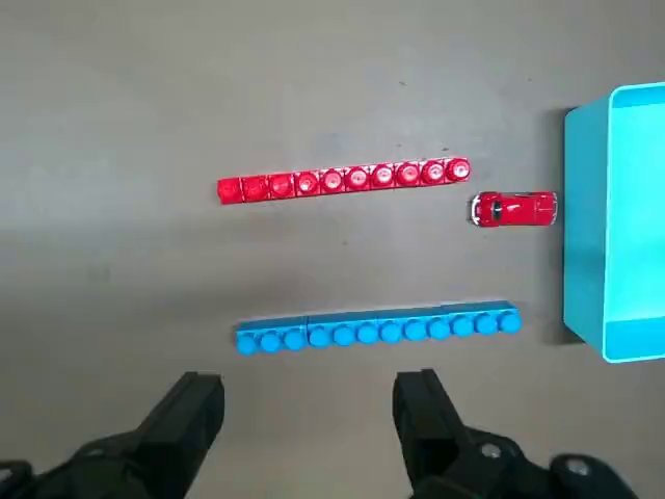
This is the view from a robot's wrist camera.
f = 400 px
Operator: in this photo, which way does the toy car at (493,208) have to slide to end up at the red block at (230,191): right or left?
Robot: left
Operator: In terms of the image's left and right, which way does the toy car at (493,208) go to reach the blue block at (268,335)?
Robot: left
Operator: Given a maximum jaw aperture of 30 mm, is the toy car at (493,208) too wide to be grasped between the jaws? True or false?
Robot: true
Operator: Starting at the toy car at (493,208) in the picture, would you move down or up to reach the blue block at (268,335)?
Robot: down
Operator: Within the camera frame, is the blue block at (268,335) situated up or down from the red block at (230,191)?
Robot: down
